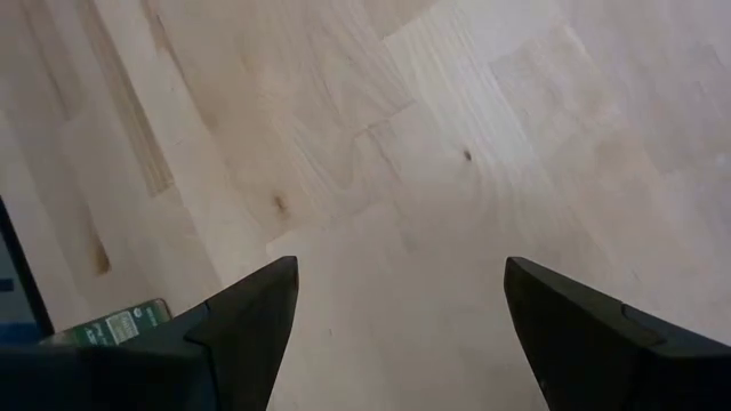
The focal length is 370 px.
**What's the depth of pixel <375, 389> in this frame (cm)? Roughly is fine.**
Depth: 24cm.

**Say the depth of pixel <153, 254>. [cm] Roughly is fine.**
Around 29cm.

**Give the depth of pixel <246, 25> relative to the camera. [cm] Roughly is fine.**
Around 26cm.

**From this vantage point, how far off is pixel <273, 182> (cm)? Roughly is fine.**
About 26cm from the camera.

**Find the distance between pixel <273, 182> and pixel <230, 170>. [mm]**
About 37mm.

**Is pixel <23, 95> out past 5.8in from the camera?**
Yes

